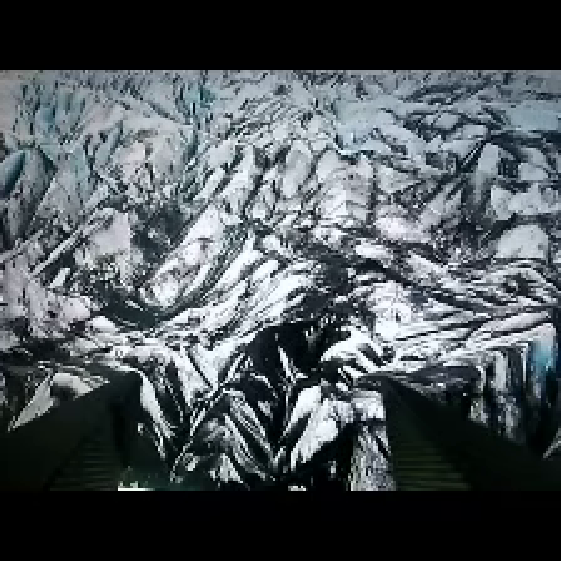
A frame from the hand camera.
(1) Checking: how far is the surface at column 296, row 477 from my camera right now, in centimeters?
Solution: That's 51.1 cm.
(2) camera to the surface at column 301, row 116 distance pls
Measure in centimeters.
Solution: About 57.6 cm from the camera.
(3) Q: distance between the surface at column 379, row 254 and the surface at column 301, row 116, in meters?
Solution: Around 0.162 m.
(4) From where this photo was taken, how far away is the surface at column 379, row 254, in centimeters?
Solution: About 53.9 cm from the camera.
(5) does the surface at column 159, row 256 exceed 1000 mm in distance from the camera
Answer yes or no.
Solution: No.
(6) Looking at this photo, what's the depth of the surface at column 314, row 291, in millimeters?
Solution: Maybe 540 mm.
